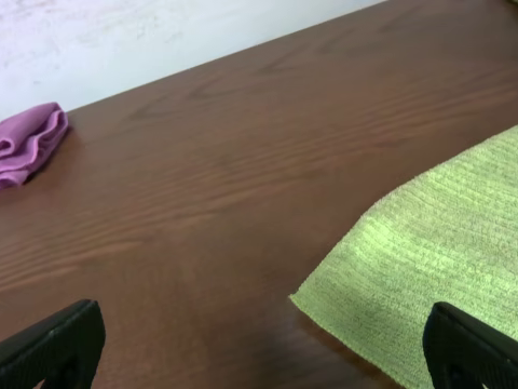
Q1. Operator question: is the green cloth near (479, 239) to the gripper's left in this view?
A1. Nope

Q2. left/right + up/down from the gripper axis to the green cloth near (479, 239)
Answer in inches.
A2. It's 6.1 inches to the right and 2.5 inches down.

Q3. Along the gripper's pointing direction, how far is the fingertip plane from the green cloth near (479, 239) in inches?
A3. Looks like 5.3 inches.

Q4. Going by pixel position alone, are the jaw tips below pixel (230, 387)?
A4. Nope.

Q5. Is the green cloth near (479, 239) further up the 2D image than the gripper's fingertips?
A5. Yep.

